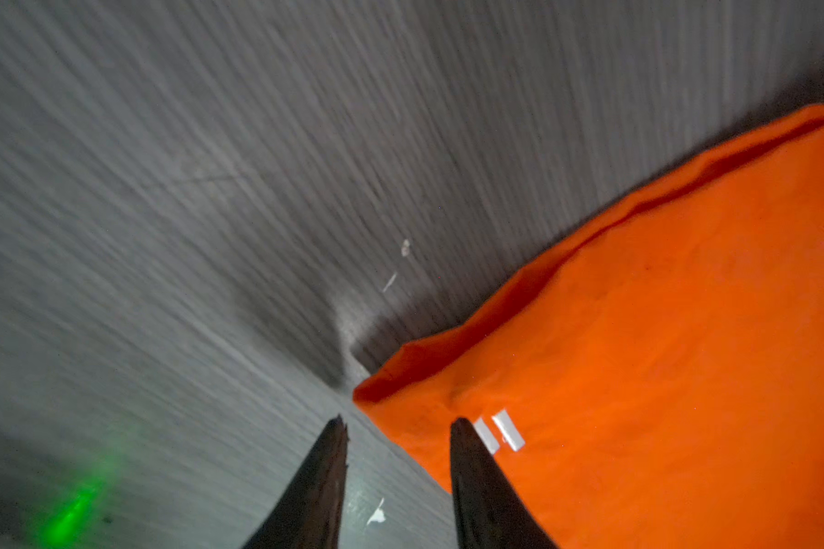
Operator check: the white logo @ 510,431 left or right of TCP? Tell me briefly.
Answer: The white logo @ 510,431 is positioned to the gripper's right.
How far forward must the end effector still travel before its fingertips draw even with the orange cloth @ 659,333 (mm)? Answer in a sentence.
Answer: Counting only the direction the gripper points, the orange cloth @ 659,333 is ahead of the jaw tips by 24mm.
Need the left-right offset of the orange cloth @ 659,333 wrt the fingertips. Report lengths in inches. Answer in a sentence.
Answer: To be in line with the orange cloth @ 659,333, the fingertips should slide 3.7in to the right.
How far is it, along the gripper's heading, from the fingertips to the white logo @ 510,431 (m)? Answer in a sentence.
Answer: Along where the gripper points, the separation between its tips and the white logo @ 510,431 is 0.016m.
